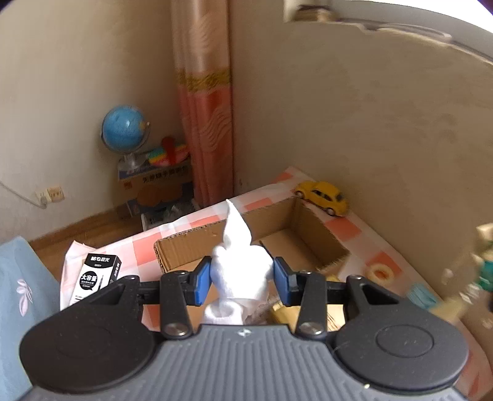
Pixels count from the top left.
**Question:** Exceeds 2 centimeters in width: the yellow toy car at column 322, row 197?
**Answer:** yes

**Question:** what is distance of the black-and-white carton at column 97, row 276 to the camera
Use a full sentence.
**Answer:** The camera sees the black-and-white carton at column 97, row 276 at a depth of 29.6 centimeters.

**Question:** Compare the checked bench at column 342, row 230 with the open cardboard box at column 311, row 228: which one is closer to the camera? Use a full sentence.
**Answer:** For the checked bench at column 342, row 230 versus the open cardboard box at column 311, row 228, closer to the camera is the open cardboard box.

